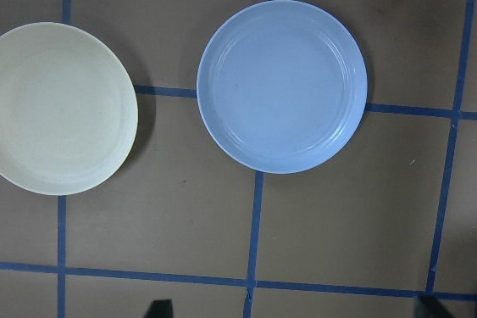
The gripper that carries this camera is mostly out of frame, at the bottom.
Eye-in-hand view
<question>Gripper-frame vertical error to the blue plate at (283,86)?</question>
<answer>up by 117 millimeters</answer>
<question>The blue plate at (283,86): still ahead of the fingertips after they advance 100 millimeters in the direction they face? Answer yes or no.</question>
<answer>yes</answer>
